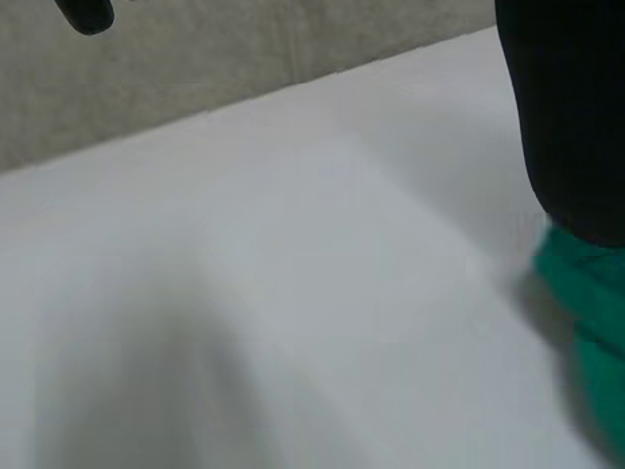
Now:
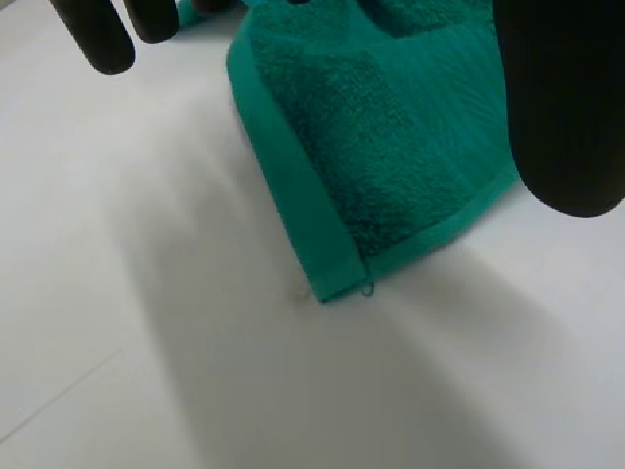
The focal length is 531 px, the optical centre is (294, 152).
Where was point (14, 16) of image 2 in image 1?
out of view
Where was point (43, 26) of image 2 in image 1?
out of view
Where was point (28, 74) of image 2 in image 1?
out of view
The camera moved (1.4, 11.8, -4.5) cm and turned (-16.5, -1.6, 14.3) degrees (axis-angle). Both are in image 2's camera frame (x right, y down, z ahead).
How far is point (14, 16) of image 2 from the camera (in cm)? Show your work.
Same point in image 1: out of view, so can't triangulate
Depth by eye ≈ 54.7 cm
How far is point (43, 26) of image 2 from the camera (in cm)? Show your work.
Same point in image 1: out of view, so can't triangulate
Depth by eye ≈ 48.8 cm
